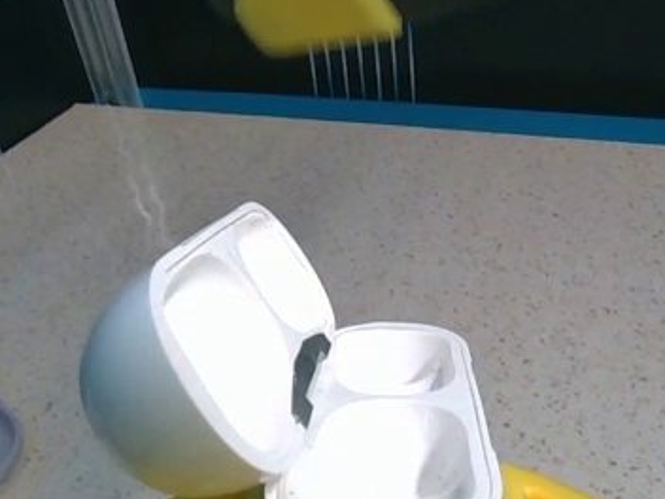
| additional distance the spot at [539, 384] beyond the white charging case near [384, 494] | 34.8 cm. |
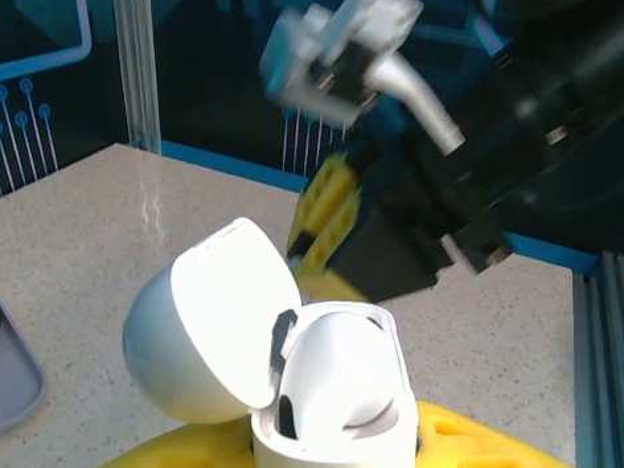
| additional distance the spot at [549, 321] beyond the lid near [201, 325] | 48.3 cm. |
